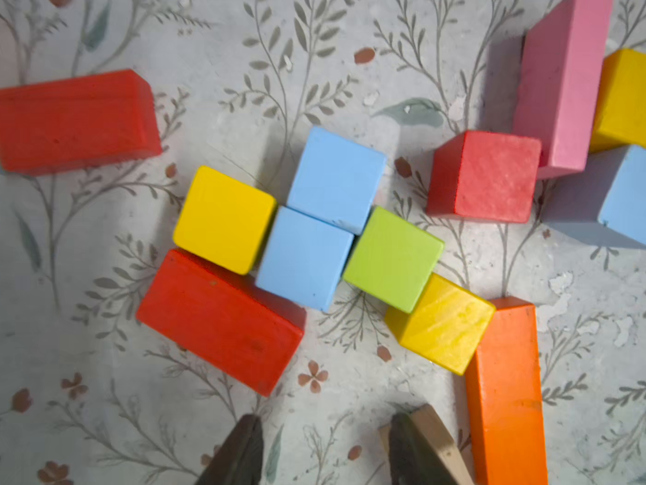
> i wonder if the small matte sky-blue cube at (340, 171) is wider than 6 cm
no
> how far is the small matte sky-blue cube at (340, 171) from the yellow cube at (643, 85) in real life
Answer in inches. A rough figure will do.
5 in
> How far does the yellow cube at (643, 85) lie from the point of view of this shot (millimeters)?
Maybe 114 mm.
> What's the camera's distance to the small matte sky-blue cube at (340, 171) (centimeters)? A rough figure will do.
Maybe 11 cm.
